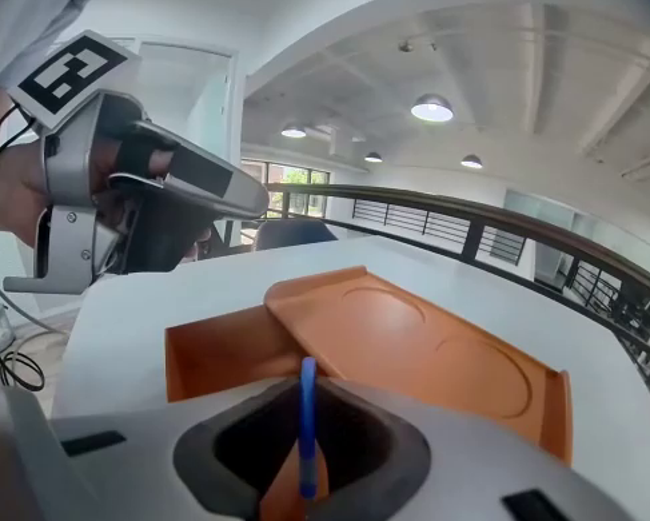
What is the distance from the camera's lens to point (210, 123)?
173.1 cm

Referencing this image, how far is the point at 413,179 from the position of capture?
608.3 centimetres

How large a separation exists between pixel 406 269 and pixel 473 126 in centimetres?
640.4

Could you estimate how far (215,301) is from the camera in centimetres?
29.5

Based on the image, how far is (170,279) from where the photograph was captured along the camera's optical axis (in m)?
0.33

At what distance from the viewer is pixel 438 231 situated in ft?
20.30

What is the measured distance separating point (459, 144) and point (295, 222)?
21.236 feet

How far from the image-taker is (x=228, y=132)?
67.79 inches

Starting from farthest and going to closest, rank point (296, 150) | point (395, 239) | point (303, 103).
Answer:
point (296, 150) > point (303, 103) > point (395, 239)

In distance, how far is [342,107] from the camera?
461.0 cm

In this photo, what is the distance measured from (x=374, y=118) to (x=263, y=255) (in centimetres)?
619.6

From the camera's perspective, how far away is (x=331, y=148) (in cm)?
455.9

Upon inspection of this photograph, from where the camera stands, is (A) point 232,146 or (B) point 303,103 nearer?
(A) point 232,146

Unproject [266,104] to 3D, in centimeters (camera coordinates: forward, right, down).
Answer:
(416.3, -136.5, -382.0)

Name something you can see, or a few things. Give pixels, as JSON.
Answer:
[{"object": "blue-handled scissors", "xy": [307, 436]}, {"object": "orange container", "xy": [222, 349]}]

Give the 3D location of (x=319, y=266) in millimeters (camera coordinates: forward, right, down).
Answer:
(477, -13, 14)

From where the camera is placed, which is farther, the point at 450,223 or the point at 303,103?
the point at 450,223

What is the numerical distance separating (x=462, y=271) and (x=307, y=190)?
46.12 inches
